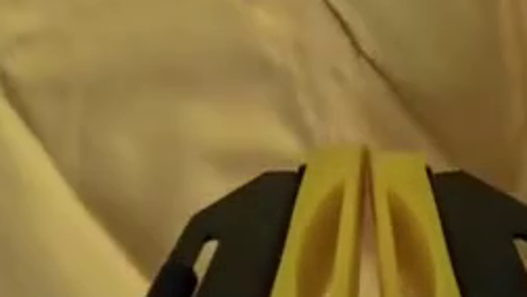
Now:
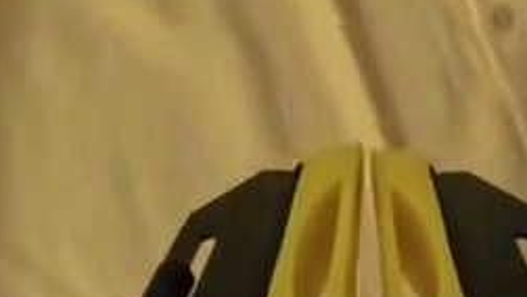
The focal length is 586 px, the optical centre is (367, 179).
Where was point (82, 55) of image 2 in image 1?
out of view
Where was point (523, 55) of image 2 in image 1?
out of view
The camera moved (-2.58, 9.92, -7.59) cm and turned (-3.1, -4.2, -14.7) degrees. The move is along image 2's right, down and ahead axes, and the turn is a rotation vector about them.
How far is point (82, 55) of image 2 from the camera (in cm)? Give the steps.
In image 1: out of view, so can't triangulate
Estimated depth ≈ 18.4 cm
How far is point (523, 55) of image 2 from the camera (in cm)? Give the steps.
In image 1: out of view, so can't triangulate
Estimated depth ≈ 26.7 cm
